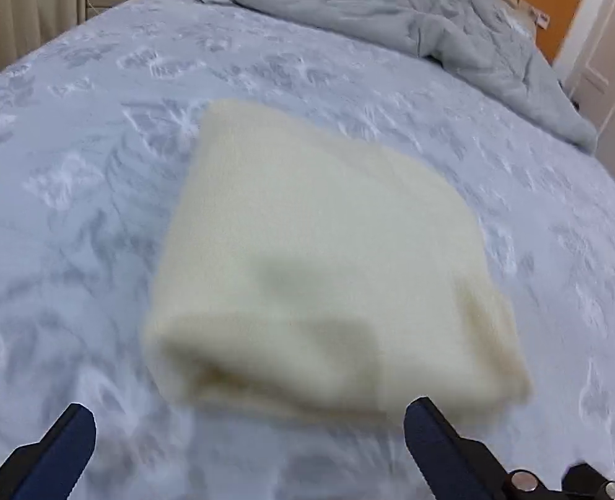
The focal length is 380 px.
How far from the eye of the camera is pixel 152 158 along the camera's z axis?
329mm

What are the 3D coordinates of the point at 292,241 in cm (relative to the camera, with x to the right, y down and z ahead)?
(-0.8, -0.4, 18.9)

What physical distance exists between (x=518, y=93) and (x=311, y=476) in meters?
1.29

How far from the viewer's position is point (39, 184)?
0.27 meters

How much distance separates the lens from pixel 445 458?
0.276 ft

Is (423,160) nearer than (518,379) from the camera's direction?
No

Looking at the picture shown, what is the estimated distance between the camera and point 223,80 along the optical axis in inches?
19.64

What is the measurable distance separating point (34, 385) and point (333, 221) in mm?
196

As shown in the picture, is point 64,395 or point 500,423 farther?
point 500,423

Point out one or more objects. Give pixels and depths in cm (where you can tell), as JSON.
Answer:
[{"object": "folded cream garment", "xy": [321, 272], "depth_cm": 18.8}, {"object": "crumpled grey duvet", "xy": [402, 6]}]

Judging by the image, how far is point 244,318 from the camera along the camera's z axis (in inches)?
6.35

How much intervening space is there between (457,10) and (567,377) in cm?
160.0

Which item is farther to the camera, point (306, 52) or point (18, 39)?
point (18, 39)

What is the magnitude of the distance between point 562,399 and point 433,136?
17.03 inches

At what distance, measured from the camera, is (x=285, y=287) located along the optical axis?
0.581ft

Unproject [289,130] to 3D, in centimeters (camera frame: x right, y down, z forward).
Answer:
(-1.1, -8.7, 26.9)

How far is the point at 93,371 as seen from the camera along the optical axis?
0.605 ft

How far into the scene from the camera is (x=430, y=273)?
0.23 metres
